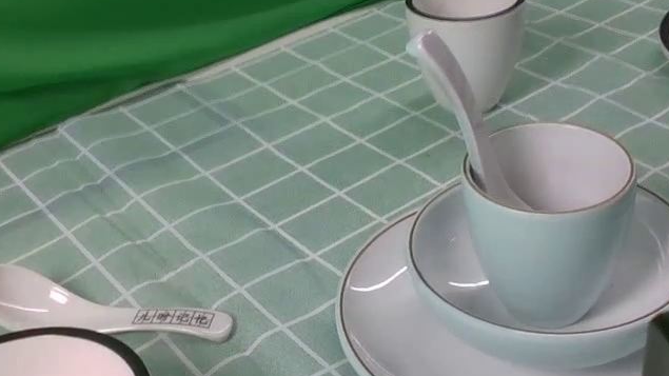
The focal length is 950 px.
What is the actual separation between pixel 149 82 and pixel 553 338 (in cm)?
43.0

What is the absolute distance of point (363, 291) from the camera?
0.466m

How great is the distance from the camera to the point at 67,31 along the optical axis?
671 millimetres

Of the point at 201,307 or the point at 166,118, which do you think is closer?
the point at 201,307

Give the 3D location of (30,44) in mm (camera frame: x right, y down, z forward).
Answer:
(-210, -99, 658)

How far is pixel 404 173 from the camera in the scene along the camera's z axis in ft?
1.906

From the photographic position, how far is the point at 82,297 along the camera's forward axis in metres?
0.511

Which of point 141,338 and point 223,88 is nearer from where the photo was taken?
point 141,338

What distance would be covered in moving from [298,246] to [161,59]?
0.251 metres

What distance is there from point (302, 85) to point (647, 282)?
12.95 inches

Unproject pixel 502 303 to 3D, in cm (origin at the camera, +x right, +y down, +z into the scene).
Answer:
(7.8, 5.4, 44.6)

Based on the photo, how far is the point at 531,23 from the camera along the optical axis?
0.744 m

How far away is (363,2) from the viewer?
80.9 cm

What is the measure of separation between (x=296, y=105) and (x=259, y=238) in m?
0.159

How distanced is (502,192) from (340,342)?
0.348 feet

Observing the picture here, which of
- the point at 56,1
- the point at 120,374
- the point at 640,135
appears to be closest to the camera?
the point at 120,374

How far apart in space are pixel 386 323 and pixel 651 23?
398 mm

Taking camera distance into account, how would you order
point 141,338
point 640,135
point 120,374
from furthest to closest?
point 640,135 > point 141,338 > point 120,374

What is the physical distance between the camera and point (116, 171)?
2.014ft

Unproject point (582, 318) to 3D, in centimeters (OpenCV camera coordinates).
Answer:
(11.5, 6.1, 44.4)

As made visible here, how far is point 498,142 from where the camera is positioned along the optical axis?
1.440 feet

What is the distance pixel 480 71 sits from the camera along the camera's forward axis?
1.973 ft

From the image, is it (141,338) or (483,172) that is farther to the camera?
(141,338)
